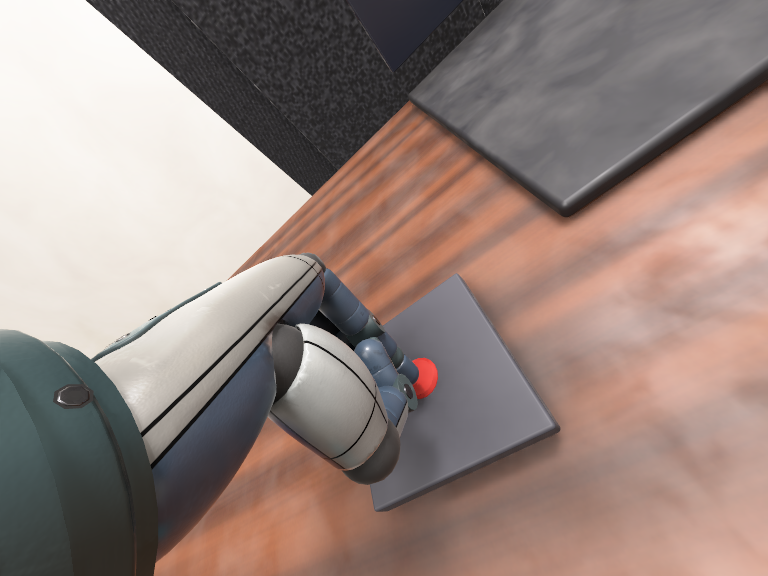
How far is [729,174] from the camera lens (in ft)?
0.499

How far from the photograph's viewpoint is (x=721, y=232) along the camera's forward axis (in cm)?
14.3

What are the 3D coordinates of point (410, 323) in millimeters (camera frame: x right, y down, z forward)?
(19, 26, 212)

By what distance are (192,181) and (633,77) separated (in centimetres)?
148.7

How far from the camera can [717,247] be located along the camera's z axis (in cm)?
14.1

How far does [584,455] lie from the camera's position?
0.445 feet

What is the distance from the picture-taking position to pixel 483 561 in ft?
0.460

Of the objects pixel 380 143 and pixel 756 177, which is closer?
pixel 756 177

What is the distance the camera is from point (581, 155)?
0.639 feet

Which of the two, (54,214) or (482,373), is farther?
(54,214)

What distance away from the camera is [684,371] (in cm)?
12.8

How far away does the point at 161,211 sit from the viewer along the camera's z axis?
1.313 m

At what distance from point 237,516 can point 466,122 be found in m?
0.425

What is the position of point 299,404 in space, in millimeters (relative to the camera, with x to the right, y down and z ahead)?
(-22, 31, 78)

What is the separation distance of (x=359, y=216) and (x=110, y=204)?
57.14 inches

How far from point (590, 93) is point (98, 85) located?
1467 millimetres

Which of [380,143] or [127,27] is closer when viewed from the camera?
[380,143]

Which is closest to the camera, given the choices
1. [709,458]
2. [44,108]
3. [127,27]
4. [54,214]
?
[709,458]

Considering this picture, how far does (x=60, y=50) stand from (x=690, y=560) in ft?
5.332

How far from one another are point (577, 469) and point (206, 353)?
0.162m

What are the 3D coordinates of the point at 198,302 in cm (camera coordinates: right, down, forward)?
(-4.8, 0.4, 7.6)

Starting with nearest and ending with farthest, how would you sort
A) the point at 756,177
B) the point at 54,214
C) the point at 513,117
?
the point at 756,177 < the point at 513,117 < the point at 54,214

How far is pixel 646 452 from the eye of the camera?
0.407ft
